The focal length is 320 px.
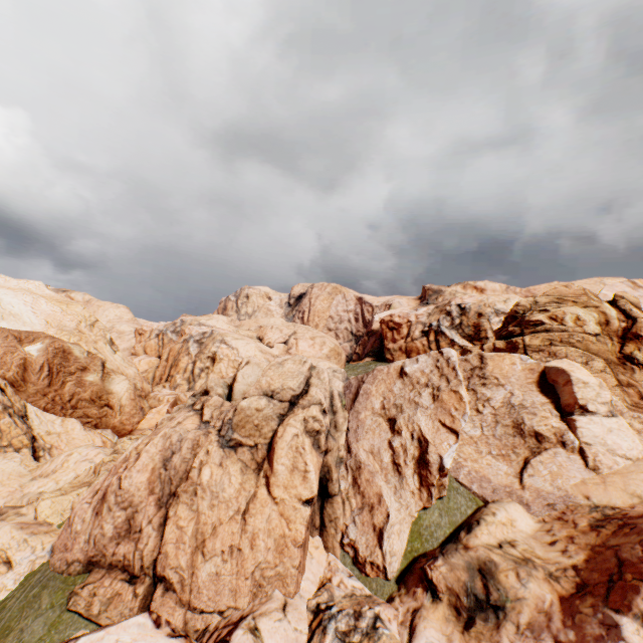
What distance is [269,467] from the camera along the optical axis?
12570mm

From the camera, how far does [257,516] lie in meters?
11.5

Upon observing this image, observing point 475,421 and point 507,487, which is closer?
point 507,487

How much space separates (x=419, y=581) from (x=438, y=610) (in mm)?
874

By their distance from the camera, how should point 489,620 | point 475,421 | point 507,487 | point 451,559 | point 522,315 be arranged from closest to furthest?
1. point 489,620
2. point 451,559
3. point 507,487
4. point 475,421
5. point 522,315

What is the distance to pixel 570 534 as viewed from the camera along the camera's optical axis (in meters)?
9.46

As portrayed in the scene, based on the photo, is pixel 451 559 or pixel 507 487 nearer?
pixel 451 559

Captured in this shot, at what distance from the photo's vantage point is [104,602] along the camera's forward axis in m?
11.2

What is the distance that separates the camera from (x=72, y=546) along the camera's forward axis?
44.1ft

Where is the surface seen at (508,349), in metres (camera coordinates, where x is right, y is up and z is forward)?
(10.10, -1.49, 17.33)

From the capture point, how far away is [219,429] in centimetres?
1458

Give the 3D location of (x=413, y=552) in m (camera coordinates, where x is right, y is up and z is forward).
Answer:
(3.17, -7.94, 11.07)

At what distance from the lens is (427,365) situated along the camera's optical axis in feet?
47.5

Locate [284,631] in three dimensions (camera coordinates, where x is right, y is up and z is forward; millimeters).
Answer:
(-1037, -8767, 9094)

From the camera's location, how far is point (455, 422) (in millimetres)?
12289

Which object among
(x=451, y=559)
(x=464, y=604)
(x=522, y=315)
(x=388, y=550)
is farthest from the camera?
(x=522, y=315)

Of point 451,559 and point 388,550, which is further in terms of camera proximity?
point 388,550

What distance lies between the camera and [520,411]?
44.0 feet

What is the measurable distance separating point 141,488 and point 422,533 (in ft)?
35.8

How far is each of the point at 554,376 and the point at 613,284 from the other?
8.96 metres

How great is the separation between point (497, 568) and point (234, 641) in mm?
7527

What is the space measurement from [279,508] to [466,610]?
20.2ft

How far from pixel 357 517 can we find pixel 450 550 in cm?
339
